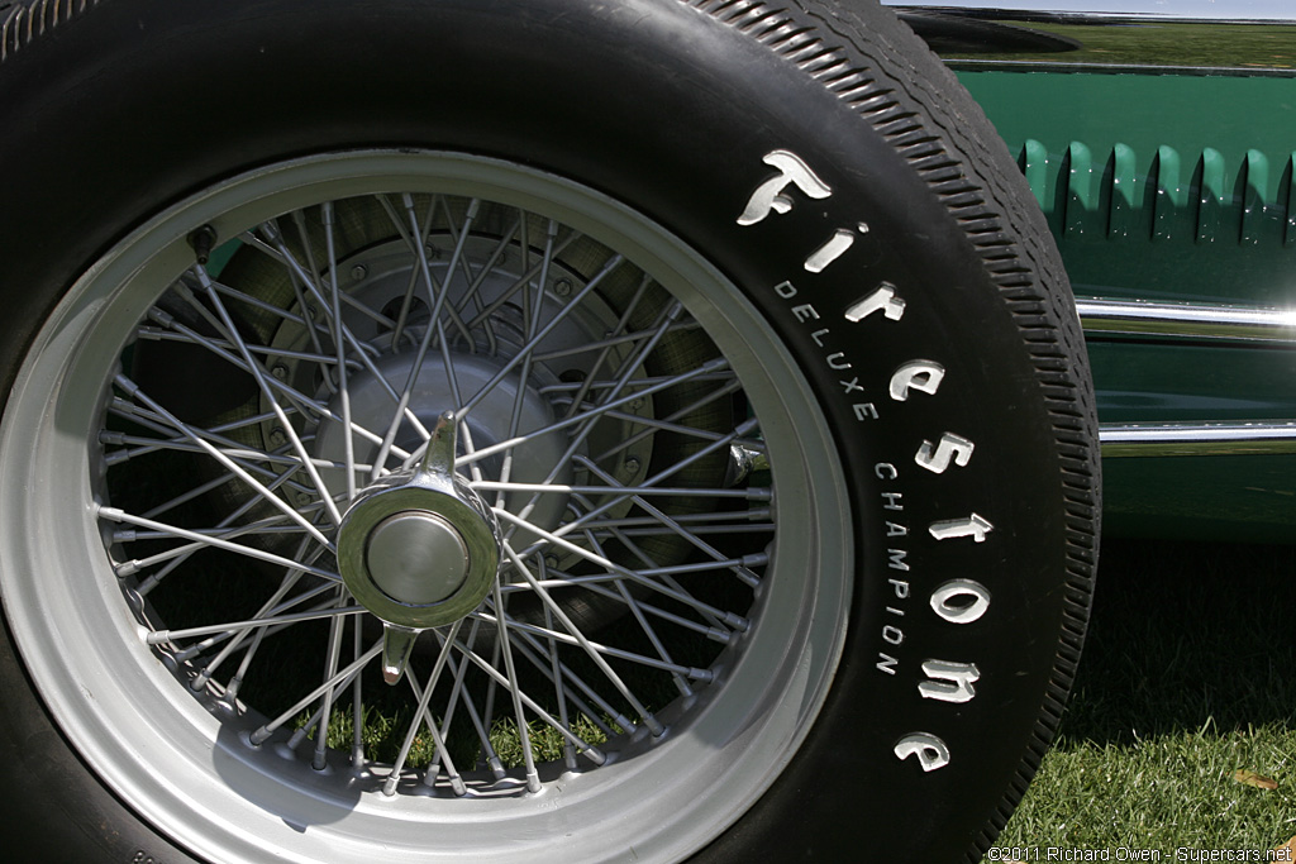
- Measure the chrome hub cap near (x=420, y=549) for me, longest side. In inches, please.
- Approximately 6.1 in.
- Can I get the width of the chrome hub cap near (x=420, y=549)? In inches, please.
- It's about 3.6 in across.
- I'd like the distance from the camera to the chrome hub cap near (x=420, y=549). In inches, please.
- About 38.6 in.
